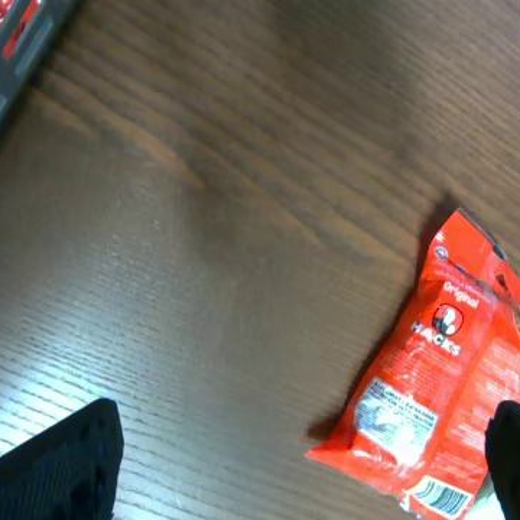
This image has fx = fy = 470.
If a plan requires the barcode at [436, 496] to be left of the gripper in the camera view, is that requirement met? no
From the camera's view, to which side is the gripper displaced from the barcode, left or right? left
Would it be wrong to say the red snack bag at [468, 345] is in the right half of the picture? no
